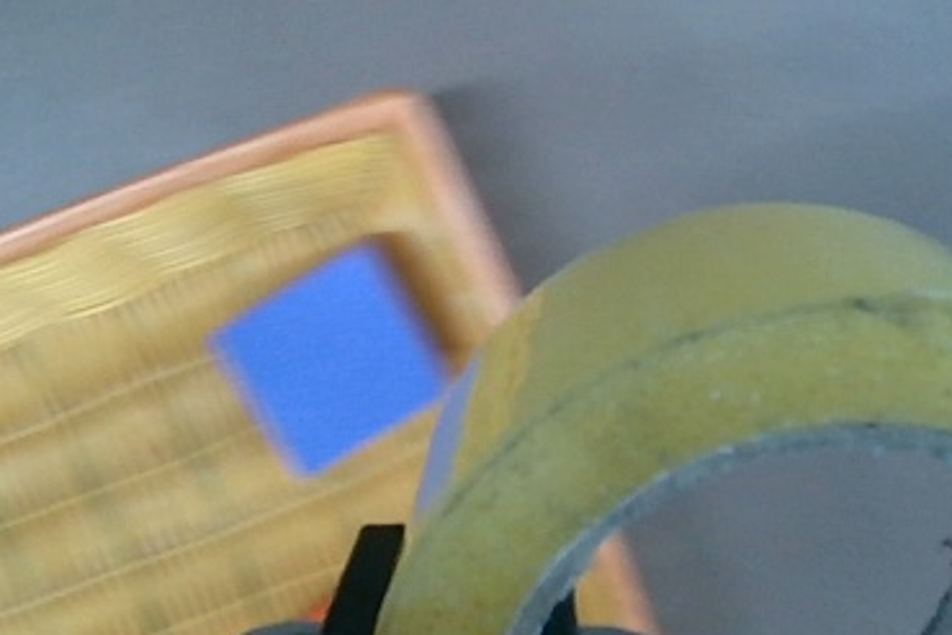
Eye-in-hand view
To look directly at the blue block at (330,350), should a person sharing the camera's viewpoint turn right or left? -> Left
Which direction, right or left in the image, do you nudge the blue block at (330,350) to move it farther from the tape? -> Left
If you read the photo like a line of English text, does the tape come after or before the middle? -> After
